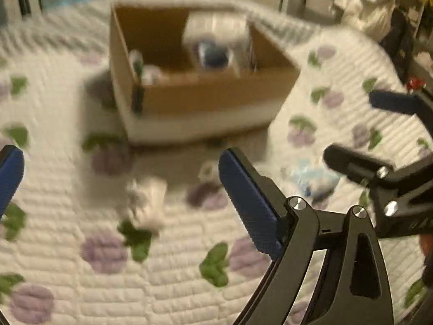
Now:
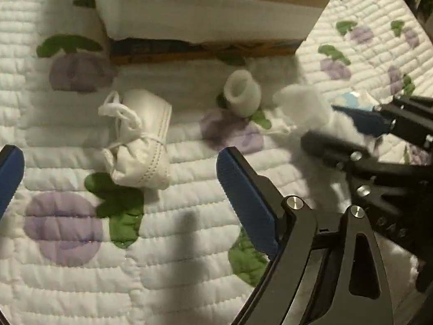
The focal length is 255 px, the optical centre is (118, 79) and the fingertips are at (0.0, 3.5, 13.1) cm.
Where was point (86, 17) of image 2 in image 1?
[112, 119]
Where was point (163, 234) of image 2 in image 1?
[162, 255]
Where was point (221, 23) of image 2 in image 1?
[203, 127]
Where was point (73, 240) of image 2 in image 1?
[111, 259]
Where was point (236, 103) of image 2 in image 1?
[210, 179]
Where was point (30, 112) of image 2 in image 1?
[80, 187]
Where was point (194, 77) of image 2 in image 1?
[186, 160]
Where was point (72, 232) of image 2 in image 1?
[110, 255]
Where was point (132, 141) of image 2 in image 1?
[144, 203]
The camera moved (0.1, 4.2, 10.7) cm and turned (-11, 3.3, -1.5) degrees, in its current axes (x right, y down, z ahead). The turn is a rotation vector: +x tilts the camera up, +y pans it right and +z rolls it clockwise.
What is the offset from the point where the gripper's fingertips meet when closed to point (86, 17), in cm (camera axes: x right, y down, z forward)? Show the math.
In image 1: (112, 119)
Lens distortion: small
Corrected for the turn = (112, 119) rotated by (11, -3.3, 1.5) degrees = (97, 69)
Shift in y = 69 - 17 = 52 px
Pixels from centre = 69 - 79 = -10 px
Depth = (focal length × move down - pixels from centre × move ahead) / shift = (255 × 4.2 - (-10) × 10.7) / 52 = (1071 - (-107)) / 52 = 1178 / 52 = 22.7 cm
Right of the camera ≈ -3.0 cm
Down from the camera ≈ -5.7 cm
From the fingertips = (right, down, depth) - fingertips = (-3.0, -5.7, 22.7) - (0.0, 3.5, 13.1) = (-3.0, -9.2, 9.6) cm
Between the fingers? no
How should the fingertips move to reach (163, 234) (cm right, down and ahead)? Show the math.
In image 1: (162, 255)
Lens distortion: too large to triangulate
Depth ≈ 11.5 cm
Right of the camera ≈ 2.3 cm
Down from the camera ≈ 8.2 cm
From the fingertips = (right, down, depth) - fingertips = (2.3, 8.2, 11.5) - (0.0, 3.5, 13.1) = (2.3, 4.7, -1.6) cm
Between the fingers? no
